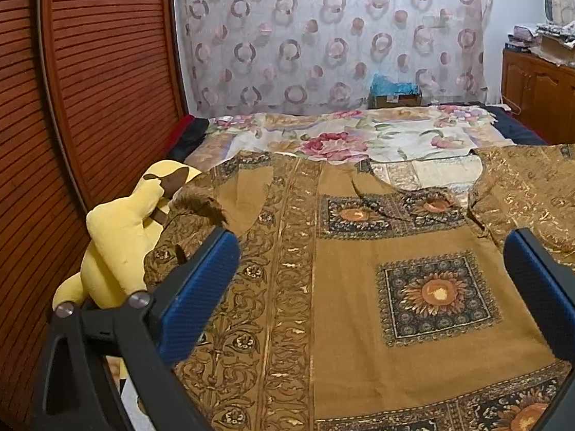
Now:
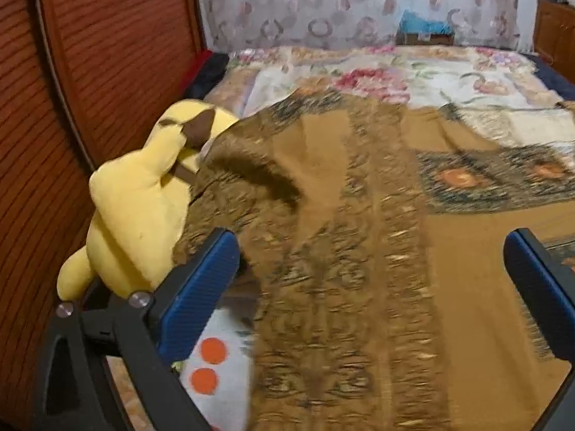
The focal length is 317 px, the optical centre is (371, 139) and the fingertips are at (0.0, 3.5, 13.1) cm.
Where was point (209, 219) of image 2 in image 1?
[170, 236]
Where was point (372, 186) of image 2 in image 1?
[279, 218]
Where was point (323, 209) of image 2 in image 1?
[240, 230]
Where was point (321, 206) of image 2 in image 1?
[239, 228]
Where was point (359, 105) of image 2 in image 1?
[285, 162]
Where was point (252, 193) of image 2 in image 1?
[198, 221]
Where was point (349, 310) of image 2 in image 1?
[248, 294]
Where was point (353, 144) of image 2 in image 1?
[272, 190]
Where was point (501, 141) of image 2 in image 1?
[403, 186]
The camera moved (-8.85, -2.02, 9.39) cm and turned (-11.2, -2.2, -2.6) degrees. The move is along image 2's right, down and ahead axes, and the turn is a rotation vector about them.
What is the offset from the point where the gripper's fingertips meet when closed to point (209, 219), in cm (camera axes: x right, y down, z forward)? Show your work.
Same point in image 1: (170, 236)
Lens distortion: too large to triangulate
Estimated depth ≈ 21.3 cm
Right of the camera ≈ -12.3 cm
Down from the camera ≈ 6.1 cm
From the fingertips = (right, down, depth) - fingertips = (-12.3, 6.1, 21.3) - (0.0, 3.5, 13.1) = (-12.3, 2.6, 8.2) cm
If I closed now, would that point be between the fingertips? no
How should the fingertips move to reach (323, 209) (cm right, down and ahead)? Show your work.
Same point in image 1: (240, 230)
Lens distortion: too large to triangulate
Estimated depth ≈ 21.1 cm
Right of the camera ≈ -3.3 cm
Down from the camera ≈ 4.8 cm
From the fingertips = (right, down, depth) - fingertips = (-3.3, 4.8, 21.1) - (0.0, 3.5, 13.1) = (-3.3, 1.3, 8.0) cm
If I closed now, would that point be between the fingertips? no
